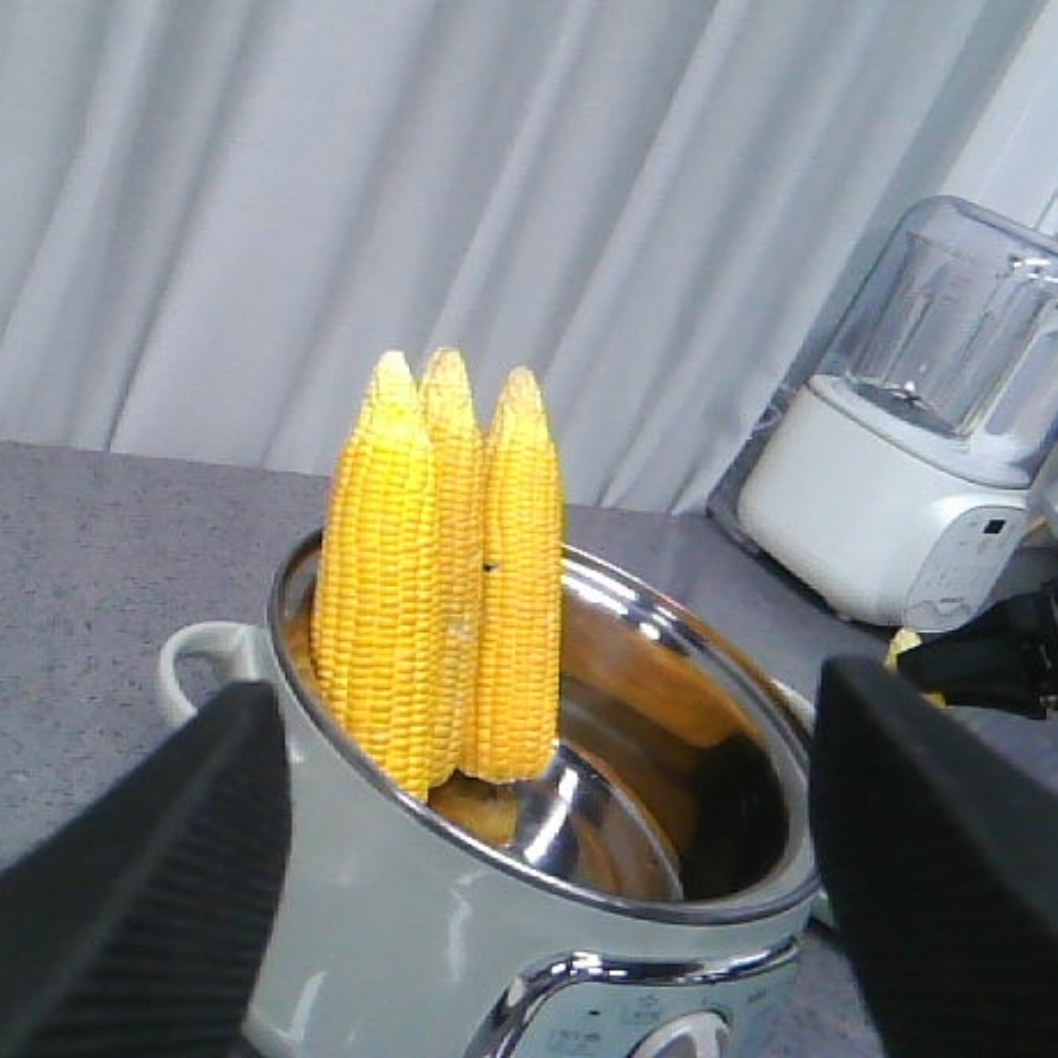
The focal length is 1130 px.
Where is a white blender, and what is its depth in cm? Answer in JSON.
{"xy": [886, 488], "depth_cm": 96.5}
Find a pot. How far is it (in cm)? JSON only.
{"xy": [601, 907], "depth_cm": 34.3}
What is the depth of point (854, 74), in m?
0.891
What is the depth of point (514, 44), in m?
0.762
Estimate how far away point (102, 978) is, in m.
0.072
